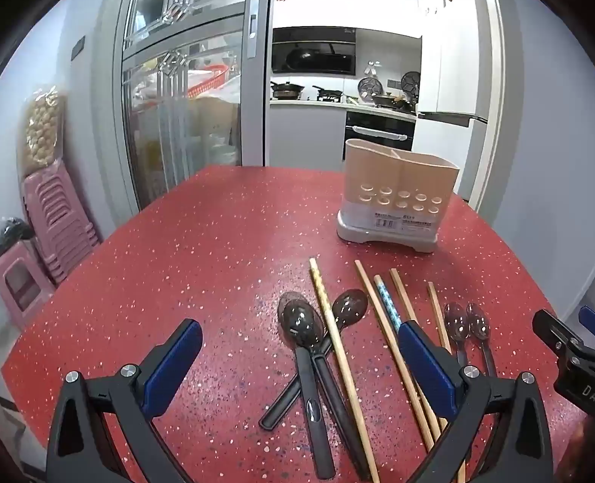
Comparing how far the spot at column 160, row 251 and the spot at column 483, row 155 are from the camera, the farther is the spot at column 483, row 155.
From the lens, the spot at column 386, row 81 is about 183.2 cm away.
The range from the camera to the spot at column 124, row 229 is 34.3 cm.
